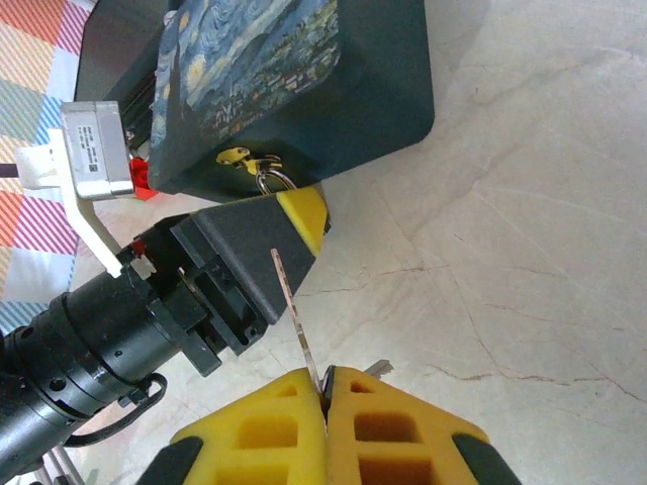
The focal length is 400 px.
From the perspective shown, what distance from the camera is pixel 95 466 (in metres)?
0.440

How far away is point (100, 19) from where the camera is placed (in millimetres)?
482

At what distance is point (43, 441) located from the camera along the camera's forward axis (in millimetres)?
173

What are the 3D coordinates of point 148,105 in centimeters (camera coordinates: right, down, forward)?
(-17.5, -14.2, 40.6)

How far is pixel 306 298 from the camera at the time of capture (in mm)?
245

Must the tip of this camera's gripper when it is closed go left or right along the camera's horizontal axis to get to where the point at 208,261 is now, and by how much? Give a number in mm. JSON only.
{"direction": "left", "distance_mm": 48}

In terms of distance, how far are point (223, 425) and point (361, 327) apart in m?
0.150

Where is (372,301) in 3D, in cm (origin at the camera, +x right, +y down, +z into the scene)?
(2.8, 3.0, 20.9)

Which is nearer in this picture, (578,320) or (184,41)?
(578,320)

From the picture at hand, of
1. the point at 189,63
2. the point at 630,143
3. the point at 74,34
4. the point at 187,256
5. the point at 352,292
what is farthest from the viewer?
the point at 74,34

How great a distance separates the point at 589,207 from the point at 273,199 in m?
0.126

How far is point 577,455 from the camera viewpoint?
0.137 meters

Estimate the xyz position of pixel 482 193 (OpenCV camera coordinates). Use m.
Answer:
(0.073, -0.022, 0.176)

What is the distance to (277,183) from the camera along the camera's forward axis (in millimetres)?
225

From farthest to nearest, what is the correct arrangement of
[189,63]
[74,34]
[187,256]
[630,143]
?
[74,34] > [189,63] > [187,256] > [630,143]

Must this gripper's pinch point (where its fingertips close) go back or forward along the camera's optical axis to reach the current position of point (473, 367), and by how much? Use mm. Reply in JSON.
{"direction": "forward", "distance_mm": 74}

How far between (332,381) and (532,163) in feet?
0.437

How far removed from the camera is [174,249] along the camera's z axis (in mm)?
183

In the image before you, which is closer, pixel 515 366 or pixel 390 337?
pixel 515 366

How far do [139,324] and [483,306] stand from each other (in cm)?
15.2

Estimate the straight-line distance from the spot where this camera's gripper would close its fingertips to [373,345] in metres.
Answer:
0.116

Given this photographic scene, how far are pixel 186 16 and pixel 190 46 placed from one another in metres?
0.030

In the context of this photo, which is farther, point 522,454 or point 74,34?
point 74,34

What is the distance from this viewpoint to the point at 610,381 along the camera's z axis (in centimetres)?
13.4

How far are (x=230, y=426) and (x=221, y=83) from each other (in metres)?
0.184

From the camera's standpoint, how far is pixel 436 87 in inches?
7.98

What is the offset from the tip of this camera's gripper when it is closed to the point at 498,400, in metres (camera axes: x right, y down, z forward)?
(0.071, 0.028, 0.065)
